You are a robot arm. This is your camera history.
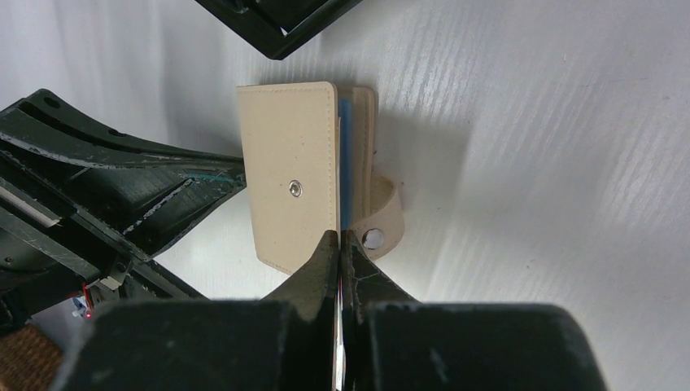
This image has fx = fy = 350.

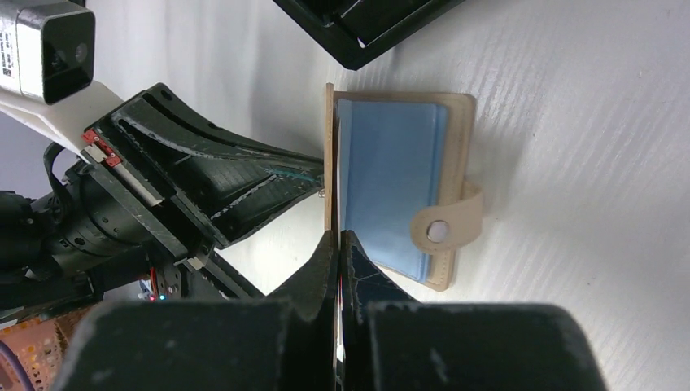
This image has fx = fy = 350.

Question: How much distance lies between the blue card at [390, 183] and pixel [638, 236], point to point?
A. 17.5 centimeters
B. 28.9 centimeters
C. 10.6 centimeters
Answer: C. 10.6 centimeters

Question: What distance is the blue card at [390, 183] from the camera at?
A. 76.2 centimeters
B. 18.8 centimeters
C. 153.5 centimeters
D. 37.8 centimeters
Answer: B. 18.8 centimeters

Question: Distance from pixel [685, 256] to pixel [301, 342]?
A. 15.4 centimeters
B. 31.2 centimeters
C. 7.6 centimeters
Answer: A. 15.4 centimeters

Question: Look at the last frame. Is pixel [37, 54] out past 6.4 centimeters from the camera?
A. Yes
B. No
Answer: A. Yes

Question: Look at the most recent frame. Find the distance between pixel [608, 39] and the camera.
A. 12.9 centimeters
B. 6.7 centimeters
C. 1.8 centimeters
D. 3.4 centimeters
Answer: A. 12.9 centimeters

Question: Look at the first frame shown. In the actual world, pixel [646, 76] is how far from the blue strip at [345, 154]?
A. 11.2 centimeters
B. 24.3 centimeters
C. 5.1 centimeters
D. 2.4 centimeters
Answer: A. 11.2 centimeters

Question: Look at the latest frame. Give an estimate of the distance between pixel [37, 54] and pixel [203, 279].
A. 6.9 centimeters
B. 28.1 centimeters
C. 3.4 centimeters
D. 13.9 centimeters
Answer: B. 28.1 centimeters

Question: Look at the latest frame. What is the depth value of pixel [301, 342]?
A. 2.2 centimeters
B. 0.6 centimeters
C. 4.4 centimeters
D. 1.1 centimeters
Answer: C. 4.4 centimeters

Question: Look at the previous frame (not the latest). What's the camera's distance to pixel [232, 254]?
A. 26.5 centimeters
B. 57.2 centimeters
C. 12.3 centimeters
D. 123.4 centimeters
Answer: A. 26.5 centimeters

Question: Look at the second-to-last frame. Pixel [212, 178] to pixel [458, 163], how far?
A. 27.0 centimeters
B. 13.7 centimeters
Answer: B. 13.7 centimeters

